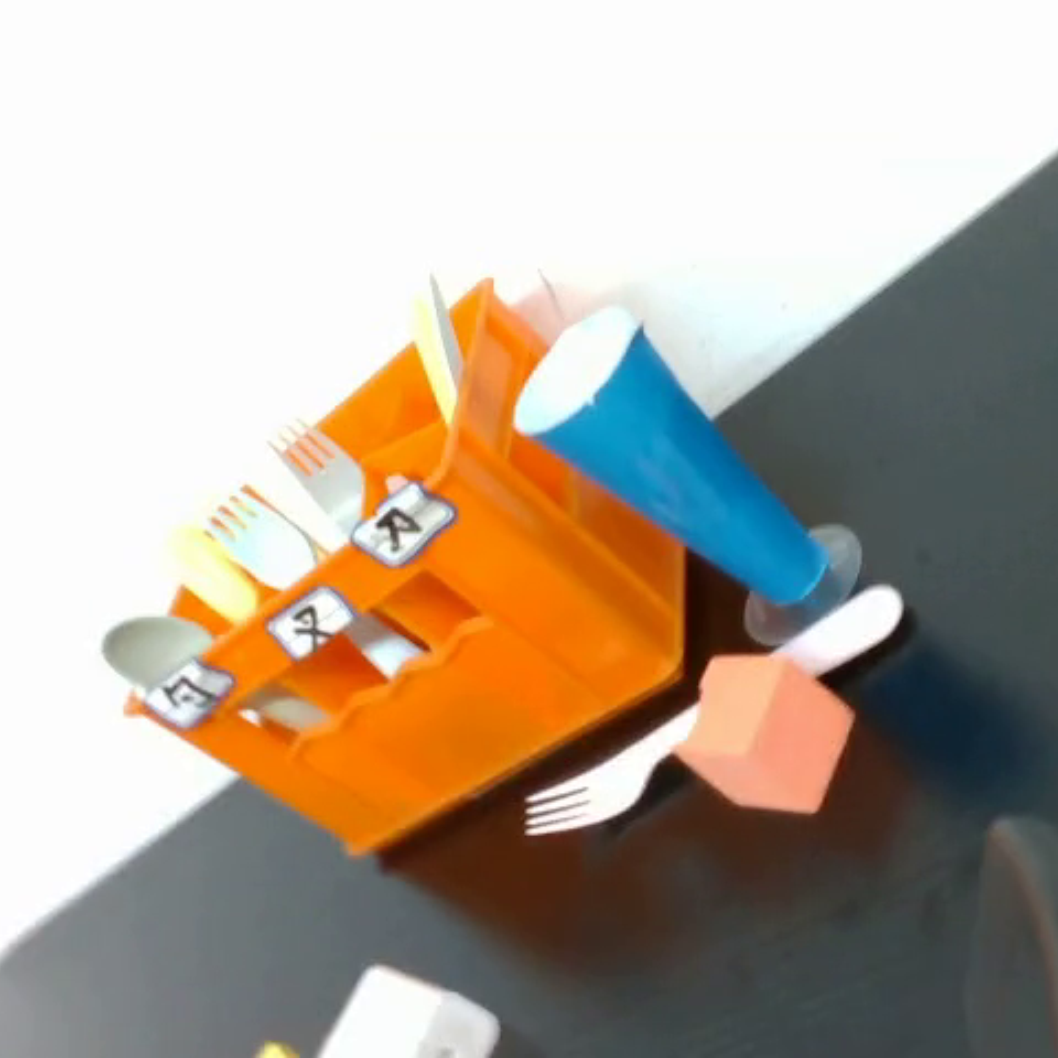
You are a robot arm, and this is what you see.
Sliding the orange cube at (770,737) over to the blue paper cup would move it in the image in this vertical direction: up.
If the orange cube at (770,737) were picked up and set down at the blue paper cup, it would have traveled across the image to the left.
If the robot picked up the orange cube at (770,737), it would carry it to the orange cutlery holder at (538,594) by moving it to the left in the frame.
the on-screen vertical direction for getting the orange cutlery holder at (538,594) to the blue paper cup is up
